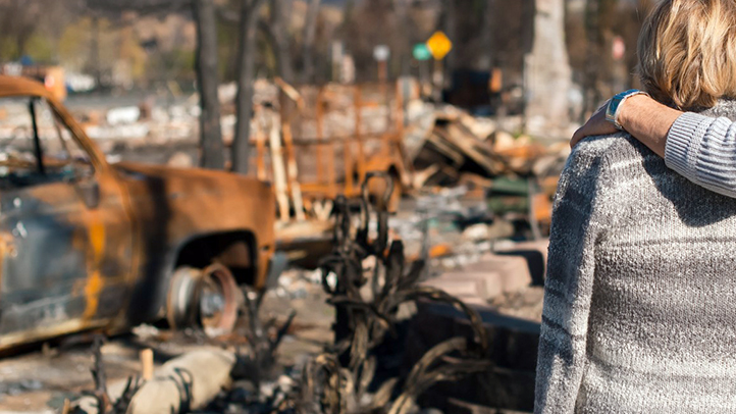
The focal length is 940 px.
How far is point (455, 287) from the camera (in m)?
5.004
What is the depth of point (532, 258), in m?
5.953
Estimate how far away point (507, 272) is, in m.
5.641
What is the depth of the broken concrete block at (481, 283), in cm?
525.8
